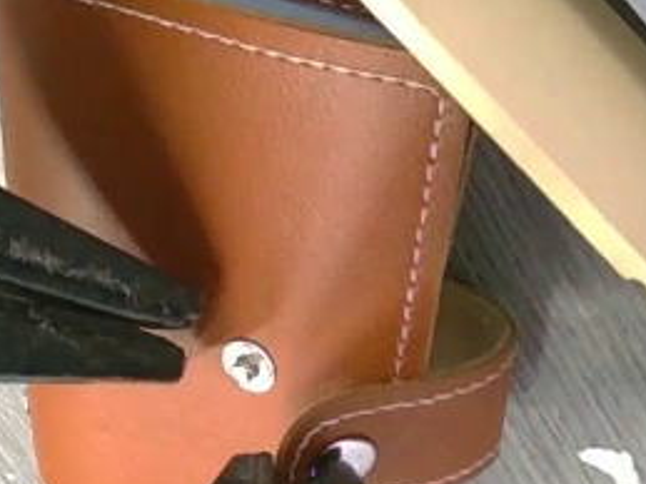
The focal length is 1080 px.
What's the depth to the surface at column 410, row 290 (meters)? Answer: 0.138 m
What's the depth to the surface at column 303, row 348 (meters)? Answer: 0.148 m
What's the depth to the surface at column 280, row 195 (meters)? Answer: 0.138 m
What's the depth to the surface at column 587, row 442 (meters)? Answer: 0.168 m
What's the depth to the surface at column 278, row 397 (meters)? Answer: 0.154 m
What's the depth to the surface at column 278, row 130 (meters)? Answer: 0.134 m
